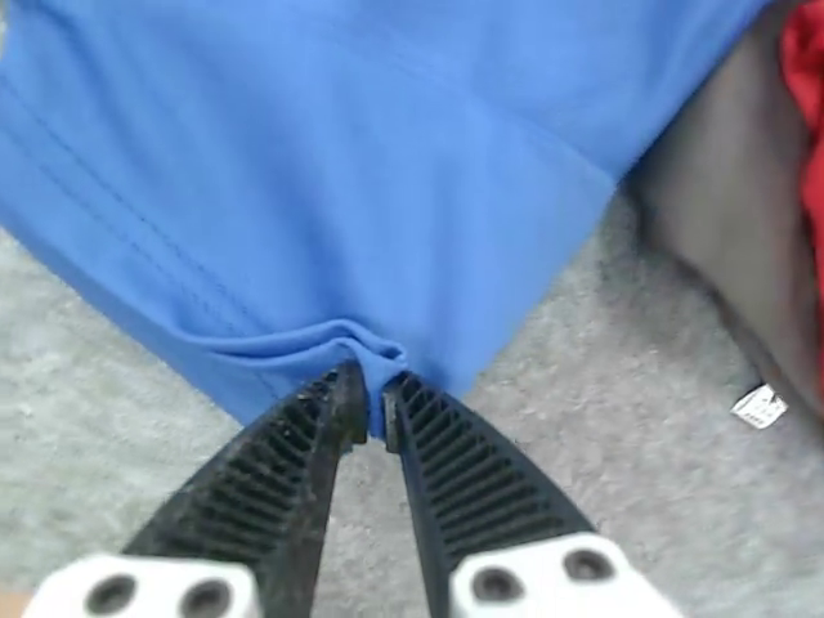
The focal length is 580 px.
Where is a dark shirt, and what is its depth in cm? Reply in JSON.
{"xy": [721, 246], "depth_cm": 14.4}
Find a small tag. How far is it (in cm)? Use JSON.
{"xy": [760, 407], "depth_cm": 19.7}
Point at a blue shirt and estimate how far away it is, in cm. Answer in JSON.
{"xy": [336, 169], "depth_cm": 13.6}
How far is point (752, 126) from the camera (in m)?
0.15
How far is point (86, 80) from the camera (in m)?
0.12
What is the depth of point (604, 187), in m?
0.16
